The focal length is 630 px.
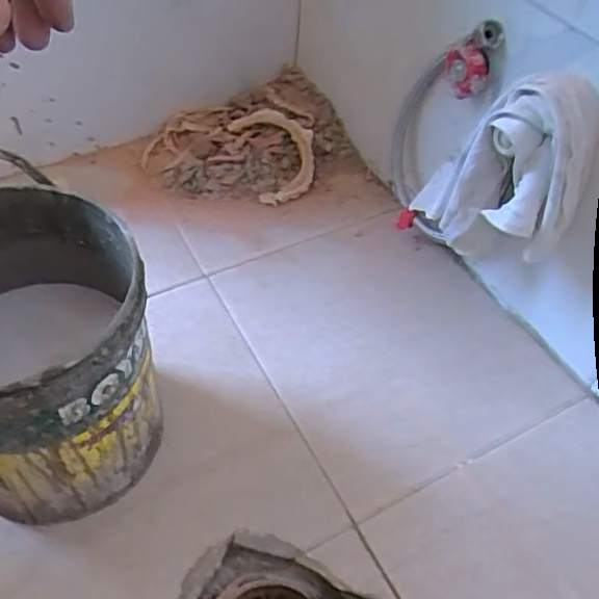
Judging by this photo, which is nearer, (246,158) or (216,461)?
(216,461)

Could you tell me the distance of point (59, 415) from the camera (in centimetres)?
38.3

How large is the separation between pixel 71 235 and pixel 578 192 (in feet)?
1.353

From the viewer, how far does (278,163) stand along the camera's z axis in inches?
31.50

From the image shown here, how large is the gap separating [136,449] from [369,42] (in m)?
0.657

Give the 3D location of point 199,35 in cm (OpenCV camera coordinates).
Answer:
(-12.8, -33.7, 80.2)

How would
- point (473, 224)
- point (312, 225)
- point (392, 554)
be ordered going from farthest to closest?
point (312, 225) → point (473, 224) → point (392, 554)

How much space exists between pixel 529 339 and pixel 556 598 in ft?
0.859

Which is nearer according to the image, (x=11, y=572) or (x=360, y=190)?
(x=11, y=572)

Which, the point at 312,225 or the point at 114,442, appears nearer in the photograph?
the point at 114,442

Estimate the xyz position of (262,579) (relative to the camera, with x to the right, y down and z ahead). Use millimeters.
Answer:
(-29, 222, 497)

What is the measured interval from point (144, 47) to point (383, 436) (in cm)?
53.8

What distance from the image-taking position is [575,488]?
0.569 m

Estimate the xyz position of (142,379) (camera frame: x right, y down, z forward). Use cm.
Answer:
(-11.3, 5.8, 45.5)

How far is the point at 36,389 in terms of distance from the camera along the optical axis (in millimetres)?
349

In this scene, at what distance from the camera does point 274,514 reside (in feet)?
1.706

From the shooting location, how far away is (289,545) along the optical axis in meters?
0.507

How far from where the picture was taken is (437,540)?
520 millimetres

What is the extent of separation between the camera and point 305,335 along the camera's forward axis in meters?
0.638

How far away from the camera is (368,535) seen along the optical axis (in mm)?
515

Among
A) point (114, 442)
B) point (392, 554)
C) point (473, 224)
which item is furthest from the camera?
point (473, 224)

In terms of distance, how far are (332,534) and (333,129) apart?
529mm

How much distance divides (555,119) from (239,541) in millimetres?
410
